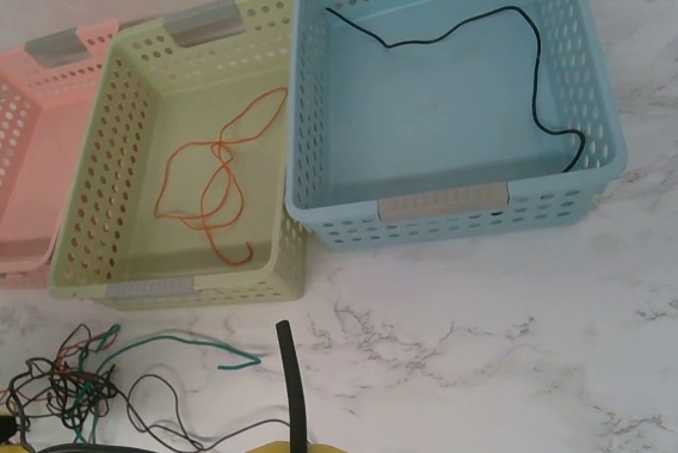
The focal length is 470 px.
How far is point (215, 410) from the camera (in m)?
0.39
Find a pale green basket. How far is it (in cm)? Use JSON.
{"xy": [167, 95], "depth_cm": 54.2}
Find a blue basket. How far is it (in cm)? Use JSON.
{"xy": [419, 145], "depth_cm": 40.9}
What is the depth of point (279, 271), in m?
0.34
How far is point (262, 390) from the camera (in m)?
0.38
